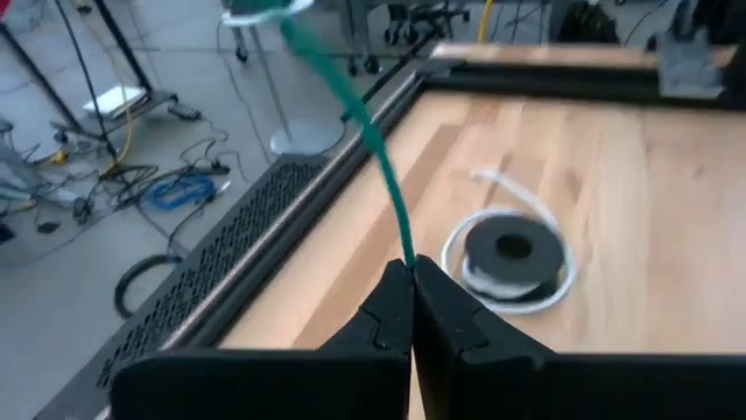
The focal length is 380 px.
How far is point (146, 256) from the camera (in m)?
1.51
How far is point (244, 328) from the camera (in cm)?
28.8
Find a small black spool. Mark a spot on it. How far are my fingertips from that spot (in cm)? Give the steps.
Where the fingertips would meet: pixel (411, 279), depth ≈ 11.0 cm
Small black spool: pixel (514, 246), depth ≈ 27.3 cm
Ahead = object depth - fingertip depth = 27.3 - 11.0 = 16.3 cm
Right of the fingertips ≈ 9.0 cm
Down from the fingertips ≈ 0.5 cm
Total distance = √(ahead² + right² + down²) = √(16.3² + 9.0² + 0.5²) = 18.6 cm
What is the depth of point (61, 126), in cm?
233.7
